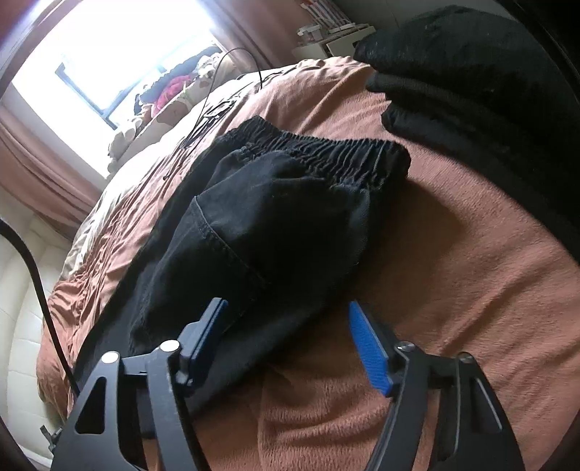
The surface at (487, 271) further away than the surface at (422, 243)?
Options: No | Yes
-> No
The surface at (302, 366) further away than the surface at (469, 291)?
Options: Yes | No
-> Yes
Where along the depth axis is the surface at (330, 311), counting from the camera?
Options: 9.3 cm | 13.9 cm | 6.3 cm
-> 13.9 cm
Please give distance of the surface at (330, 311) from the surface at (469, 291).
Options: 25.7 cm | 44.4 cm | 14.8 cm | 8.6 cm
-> 8.6 cm
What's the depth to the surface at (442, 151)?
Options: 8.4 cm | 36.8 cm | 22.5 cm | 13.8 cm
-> 13.8 cm
